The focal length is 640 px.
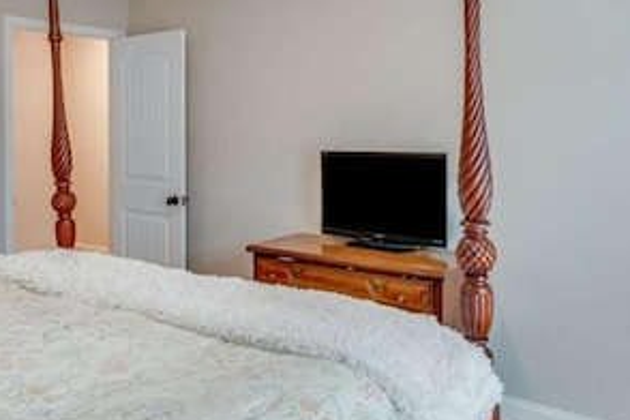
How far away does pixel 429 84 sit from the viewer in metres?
3.18

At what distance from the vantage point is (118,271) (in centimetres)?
212

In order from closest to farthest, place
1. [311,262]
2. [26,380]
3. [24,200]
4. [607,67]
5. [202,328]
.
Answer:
1. [26,380]
2. [202,328]
3. [607,67]
4. [311,262]
5. [24,200]

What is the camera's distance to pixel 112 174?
183 inches

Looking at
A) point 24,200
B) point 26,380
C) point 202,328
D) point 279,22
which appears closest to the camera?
point 26,380

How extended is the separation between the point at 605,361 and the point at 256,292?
5.66 feet

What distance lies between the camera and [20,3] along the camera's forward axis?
3.95 meters

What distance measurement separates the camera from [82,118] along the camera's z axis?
592 cm

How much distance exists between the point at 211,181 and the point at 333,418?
311 centimetres

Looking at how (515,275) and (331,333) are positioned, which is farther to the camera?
(515,275)

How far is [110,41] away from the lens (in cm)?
454

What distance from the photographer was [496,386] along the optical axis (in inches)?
68.9

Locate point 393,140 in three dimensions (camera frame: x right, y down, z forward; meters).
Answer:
(0.42, -0.38, 3.35)

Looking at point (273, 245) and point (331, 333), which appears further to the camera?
point (273, 245)

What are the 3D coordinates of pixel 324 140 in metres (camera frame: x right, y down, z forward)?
(0.06, -0.41, 3.63)

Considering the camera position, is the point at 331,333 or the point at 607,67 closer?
the point at 331,333

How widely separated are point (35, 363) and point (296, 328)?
58 centimetres

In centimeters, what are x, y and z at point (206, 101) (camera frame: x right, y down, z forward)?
(-71, -73, 421)

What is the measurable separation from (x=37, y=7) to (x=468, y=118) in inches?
128

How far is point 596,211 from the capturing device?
2.76 meters

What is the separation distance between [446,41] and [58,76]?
1923mm

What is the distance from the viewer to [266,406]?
1.24 metres

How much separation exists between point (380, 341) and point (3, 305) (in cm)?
115
